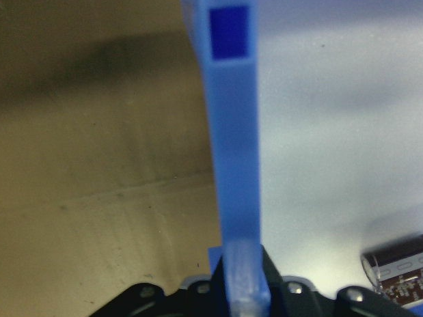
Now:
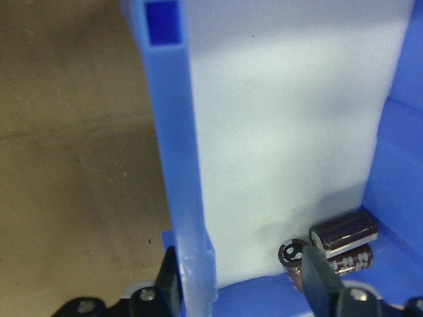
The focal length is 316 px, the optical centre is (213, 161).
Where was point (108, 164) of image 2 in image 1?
[173, 209]
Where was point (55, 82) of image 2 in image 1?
[141, 154]
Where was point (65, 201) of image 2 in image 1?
[137, 237]
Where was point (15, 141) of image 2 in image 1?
[107, 195]
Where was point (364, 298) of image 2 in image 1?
on the gripper
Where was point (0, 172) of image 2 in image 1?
[93, 218]
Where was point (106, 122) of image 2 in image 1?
[174, 179]
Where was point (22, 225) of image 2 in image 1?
[103, 256]
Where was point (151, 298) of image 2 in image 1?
on the gripper
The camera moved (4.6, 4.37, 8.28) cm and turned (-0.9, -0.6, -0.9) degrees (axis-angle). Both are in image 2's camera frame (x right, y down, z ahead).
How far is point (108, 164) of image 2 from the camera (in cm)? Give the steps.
Same point in image 1: (173, 209)
Lens distortion: small
Corrected for the turn = (173, 209) rotated by (0.9, 0.6, 0.9) degrees = (176, 203)
Disparity in x = 176 − 108 = 68 px
Pixels from centre = 176 − 213 = -37 px
Depth = (focal length × move right − pixels from centre × move ahead) ÷ disparity = (316 × 4.6 − (-37) × 8.28) ÷ 68 = (1453.6 − (-306.36)) ÷ 68 = 1759.96 ÷ 68 = 25.9 cm
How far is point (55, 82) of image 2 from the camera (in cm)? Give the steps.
Same point in image 1: (141, 154)
Lens distortion: small
Corrected for the turn = (141, 154) rotated by (0.9, 0.6, 0.9) degrees = (145, 148)
Disparity in x = 145 − 55 = 90 px
Pixels from centre = 145 − 213 = -68 px
Depth = (focal length × move right − pixels from centre × move ahead) ÷ disparity = (316 × 4.6 − (-68) × 8.28) ÷ 90 = (1453.6 − (-563.04)) ÷ 90 = 2016.64 ÷ 90 = 22.4 cm
